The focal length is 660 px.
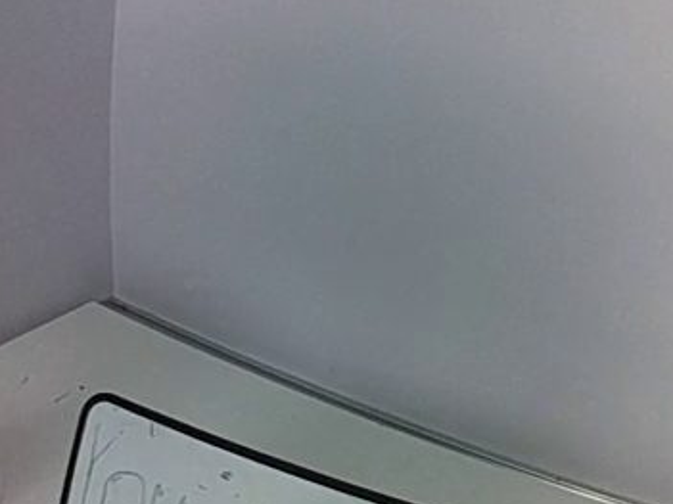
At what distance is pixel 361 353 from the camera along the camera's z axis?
769 mm

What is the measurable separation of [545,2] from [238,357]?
0.58 metres

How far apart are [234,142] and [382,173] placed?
200 millimetres

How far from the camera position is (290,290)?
798mm

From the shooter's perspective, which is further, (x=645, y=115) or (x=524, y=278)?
(x=524, y=278)

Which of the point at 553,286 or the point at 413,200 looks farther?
the point at 413,200

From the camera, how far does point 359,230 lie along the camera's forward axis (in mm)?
722

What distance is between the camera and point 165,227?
88.2cm

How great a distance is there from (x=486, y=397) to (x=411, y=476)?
4.91 inches

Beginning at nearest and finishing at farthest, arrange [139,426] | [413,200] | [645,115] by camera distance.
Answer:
[139,426] < [645,115] < [413,200]

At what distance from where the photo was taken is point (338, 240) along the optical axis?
74.2 cm

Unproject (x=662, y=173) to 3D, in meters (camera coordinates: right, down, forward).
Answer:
(0.288, -0.073, 0.536)

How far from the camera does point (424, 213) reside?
2.215 feet

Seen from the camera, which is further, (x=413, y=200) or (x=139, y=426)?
(x=413, y=200)

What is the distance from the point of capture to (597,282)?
59.8 cm

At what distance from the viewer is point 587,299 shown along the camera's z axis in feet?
1.99

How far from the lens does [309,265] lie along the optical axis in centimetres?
77.2

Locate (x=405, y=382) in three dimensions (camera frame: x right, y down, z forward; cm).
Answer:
(7.8, 15.0, 74.8)

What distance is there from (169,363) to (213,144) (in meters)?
0.28

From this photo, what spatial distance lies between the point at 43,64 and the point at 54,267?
0.28 meters

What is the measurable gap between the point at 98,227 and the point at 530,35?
2.143 ft

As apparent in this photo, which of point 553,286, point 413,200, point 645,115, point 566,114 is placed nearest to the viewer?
point 645,115

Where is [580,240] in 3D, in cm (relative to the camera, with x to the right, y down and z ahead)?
(23.0, -1.2, 59.6)
